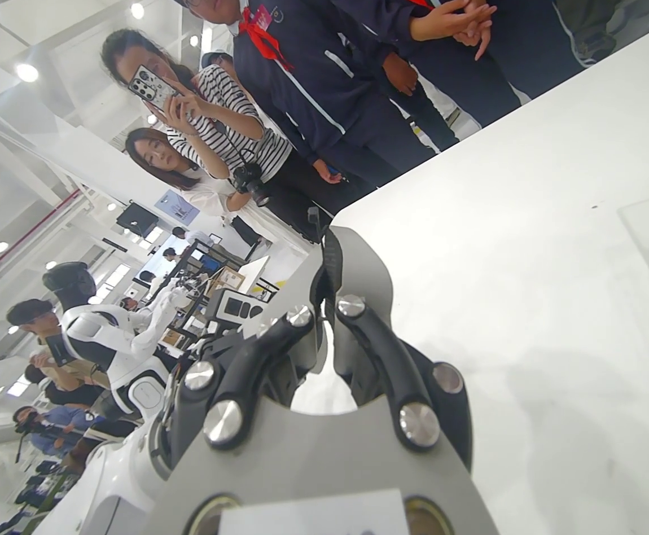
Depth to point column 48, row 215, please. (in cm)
around 375 centimeters

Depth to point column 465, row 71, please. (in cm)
around 63 centimeters

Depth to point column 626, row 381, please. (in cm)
around 13 centimeters

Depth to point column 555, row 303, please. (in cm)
around 18 centimeters

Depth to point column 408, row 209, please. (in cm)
around 41 centimeters

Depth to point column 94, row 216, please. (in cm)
around 391 centimeters

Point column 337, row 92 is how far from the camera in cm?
around 75 centimeters

